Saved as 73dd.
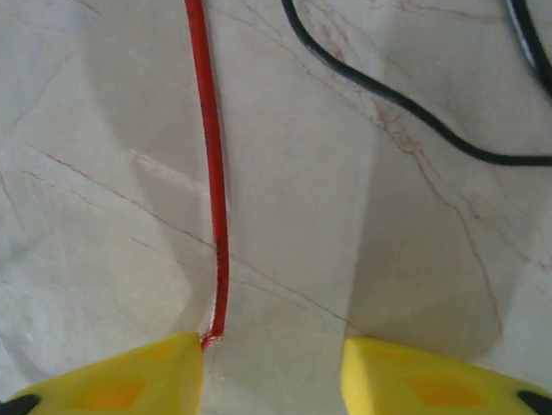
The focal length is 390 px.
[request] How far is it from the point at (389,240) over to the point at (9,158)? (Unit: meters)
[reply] 0.094 metres
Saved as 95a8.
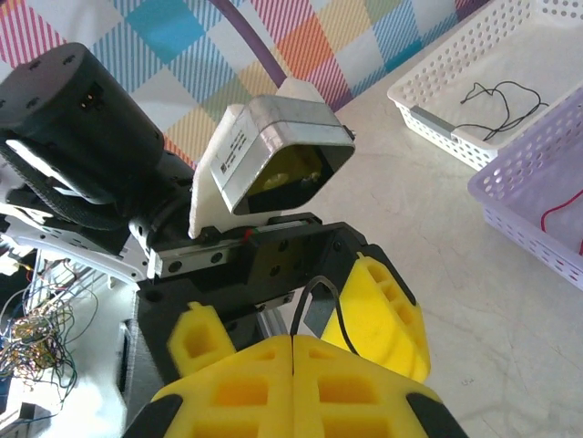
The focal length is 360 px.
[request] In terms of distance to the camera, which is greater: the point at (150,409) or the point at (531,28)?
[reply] the point at (531,28)
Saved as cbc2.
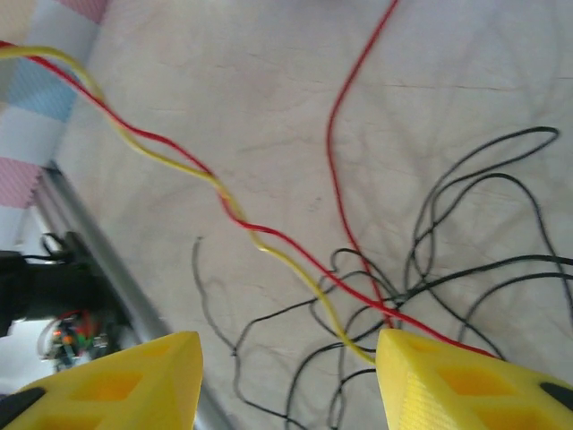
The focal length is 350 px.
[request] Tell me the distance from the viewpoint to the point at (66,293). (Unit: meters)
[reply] 0.377 metres
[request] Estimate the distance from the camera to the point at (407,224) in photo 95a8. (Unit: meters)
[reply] 0.503 metres
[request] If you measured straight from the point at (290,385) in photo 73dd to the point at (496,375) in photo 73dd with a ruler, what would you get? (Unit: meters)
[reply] 0.045 metres
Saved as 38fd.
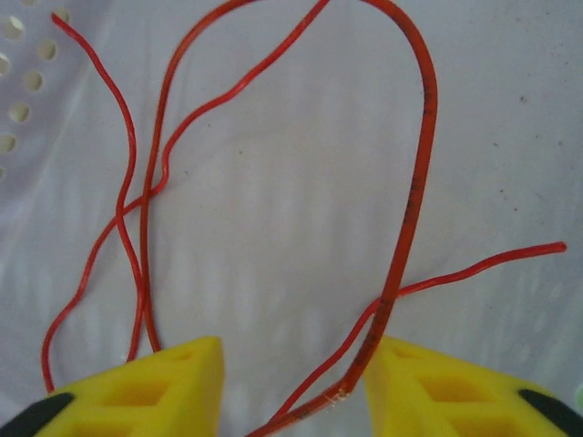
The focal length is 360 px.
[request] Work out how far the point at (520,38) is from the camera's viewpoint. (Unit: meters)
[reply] 0.134 metres
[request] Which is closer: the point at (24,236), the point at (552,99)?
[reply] the point at (552,99)
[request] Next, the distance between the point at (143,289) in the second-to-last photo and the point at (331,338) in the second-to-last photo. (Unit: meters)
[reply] 0.217 metres
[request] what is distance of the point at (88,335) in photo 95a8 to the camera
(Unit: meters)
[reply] 0.715 metres
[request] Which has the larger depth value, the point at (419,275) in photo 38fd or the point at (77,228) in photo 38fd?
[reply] the point at (77,228) in photo 38fd
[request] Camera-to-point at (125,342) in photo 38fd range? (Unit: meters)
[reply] 0.160 metres
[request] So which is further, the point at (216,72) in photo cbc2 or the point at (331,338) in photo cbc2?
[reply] the point at (216,72) in photo cbc2
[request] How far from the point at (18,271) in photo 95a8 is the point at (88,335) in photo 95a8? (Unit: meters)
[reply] 0.587 metres
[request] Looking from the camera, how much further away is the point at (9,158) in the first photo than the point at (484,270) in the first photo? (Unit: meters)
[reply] 0.022 metres
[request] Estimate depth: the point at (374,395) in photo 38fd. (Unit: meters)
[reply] 0.083 metres
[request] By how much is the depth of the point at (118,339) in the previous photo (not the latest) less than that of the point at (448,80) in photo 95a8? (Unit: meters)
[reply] 0.217 metres
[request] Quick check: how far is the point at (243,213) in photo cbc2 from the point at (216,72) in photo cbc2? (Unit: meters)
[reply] 0.148 metres
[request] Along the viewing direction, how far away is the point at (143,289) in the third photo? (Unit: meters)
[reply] 0.350 metres
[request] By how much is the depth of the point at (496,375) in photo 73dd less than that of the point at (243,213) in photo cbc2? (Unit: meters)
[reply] 0.208 metres
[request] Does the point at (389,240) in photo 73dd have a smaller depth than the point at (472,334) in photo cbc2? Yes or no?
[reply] yes
